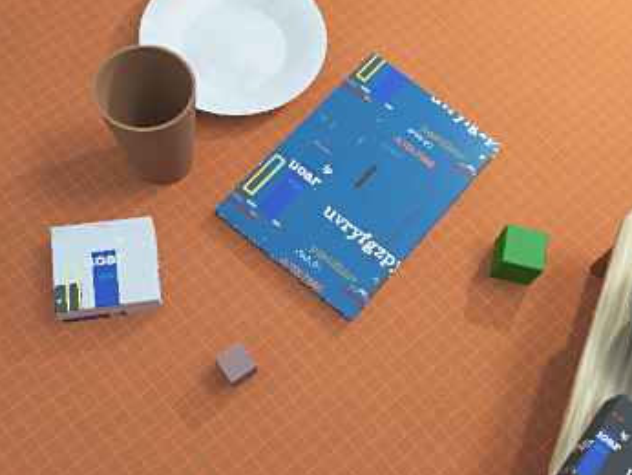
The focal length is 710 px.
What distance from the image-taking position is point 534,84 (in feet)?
2.426

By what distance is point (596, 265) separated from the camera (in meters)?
0.645

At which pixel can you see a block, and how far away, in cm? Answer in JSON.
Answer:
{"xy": [519, 254], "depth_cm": 61.7}

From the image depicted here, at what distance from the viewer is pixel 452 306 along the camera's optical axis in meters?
0.633

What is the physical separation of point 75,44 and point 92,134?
0.102 meters

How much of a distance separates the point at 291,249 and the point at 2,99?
30.8cm

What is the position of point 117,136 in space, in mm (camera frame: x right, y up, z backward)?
(-158, 80, -585)

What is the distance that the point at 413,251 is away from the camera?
2.142 feet

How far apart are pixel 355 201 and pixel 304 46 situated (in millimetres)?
175

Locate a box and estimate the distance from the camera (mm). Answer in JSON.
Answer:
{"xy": [105, 269], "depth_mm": 595}

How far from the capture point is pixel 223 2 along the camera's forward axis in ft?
2.449

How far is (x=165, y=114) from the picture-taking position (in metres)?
0.659

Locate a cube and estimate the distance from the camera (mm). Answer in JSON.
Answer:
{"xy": [236, 364], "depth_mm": 572}

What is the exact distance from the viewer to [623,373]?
0.528m

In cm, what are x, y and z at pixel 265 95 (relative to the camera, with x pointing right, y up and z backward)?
(-4.7, 13.3, -69.6)

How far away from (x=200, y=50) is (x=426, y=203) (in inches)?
10.62

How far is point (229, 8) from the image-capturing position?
0.746 meters
